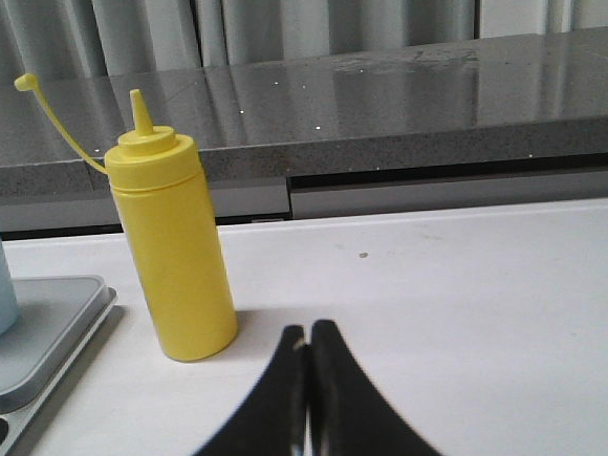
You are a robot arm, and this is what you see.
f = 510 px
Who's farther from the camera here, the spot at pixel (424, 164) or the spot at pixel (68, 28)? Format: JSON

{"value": "spot at pixel (68, 28)"}

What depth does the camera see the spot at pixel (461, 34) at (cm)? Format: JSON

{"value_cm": 107.3}

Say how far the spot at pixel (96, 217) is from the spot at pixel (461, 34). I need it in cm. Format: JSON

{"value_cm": 82.4}

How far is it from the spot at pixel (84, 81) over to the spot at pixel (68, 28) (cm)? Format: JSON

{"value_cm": 13.7}

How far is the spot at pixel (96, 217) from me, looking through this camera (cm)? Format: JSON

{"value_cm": 64.0}

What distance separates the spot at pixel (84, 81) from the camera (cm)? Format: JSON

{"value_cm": 111.7}

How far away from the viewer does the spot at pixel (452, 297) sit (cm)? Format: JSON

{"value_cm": 43.9}

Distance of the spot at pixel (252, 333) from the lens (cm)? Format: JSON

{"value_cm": 42.7}

